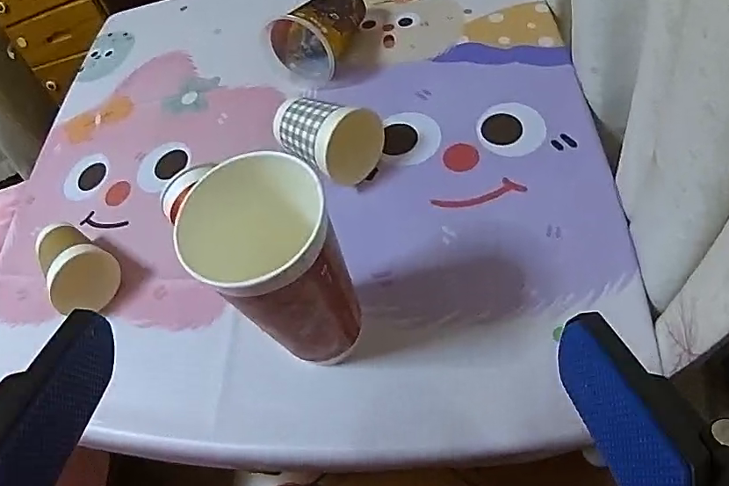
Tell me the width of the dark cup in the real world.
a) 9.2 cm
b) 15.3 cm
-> a) 9.2 cm
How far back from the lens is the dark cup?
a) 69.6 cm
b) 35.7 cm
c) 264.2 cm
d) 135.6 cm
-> a) 69.6 cm
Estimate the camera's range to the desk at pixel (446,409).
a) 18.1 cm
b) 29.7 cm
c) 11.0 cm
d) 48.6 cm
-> d) 48.6 cm
